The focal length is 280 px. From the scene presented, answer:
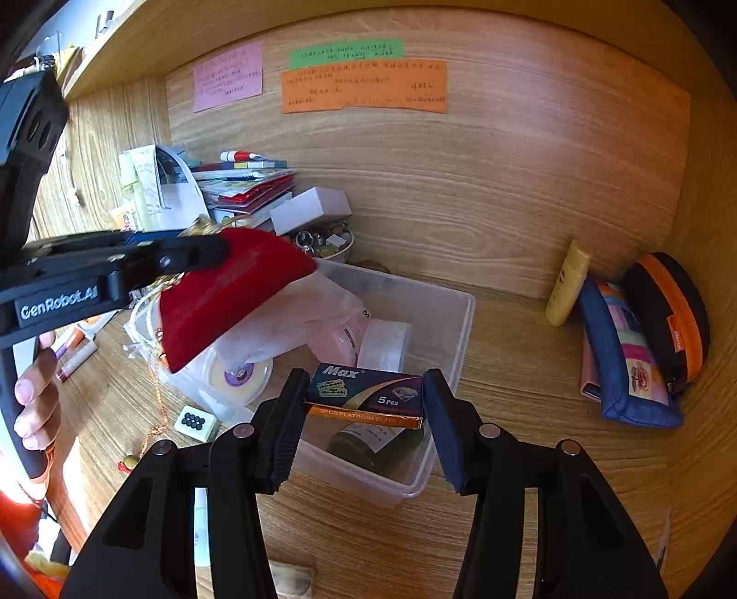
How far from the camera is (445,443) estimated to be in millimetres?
78

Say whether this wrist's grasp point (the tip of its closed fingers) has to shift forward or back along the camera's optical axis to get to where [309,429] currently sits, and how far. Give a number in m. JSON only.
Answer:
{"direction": "forward", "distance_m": 0.076}

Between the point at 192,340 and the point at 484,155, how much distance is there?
31.0cm

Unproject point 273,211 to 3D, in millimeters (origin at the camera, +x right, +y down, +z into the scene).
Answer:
(-107, -112, 311)

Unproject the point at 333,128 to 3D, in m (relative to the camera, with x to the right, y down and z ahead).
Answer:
(-0.037, -0.216, 0.296)

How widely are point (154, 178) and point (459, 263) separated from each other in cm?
36.5

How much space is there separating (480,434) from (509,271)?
30.5cm

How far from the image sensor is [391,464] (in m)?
0.143

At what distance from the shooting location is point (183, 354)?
0.289ft

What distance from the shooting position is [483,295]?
0.335 m

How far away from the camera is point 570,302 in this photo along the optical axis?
0.257 m

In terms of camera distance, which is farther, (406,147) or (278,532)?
(406,147)

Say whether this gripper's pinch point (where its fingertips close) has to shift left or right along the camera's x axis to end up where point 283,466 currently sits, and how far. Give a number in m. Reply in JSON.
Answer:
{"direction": "left", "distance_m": 0.024}

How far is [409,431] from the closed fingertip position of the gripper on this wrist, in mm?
59

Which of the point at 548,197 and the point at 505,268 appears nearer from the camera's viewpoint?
the point at 548,197

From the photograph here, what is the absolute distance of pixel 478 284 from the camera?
1.146 feet

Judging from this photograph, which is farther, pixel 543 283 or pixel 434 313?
pixel 543 283

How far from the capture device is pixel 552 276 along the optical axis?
11.94 inches

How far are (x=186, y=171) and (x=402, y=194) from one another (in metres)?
0.247

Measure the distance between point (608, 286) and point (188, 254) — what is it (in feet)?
1.208

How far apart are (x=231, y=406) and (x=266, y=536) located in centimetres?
9.8

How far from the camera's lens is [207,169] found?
313 millimetres

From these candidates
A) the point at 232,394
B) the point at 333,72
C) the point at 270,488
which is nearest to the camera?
the point at 270,488

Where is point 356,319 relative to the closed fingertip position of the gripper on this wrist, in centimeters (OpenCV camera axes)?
(-0.7, -2.7, 8.4)

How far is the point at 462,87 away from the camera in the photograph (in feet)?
0.718

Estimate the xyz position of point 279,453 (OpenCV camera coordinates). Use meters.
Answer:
(-0.024, 0.041, 0.070)

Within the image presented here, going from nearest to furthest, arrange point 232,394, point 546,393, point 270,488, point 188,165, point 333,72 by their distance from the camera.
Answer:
point 270,488 < point 232,394 < point 546,393 < point 333,72 < point 188,165
